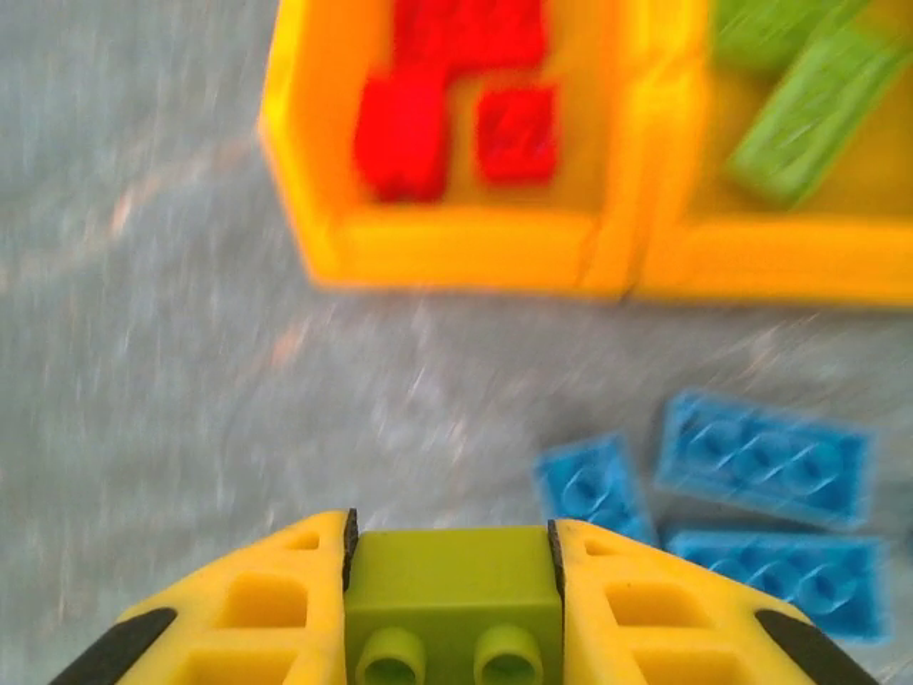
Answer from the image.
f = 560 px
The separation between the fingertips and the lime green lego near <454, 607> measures 2.7 centimetres.
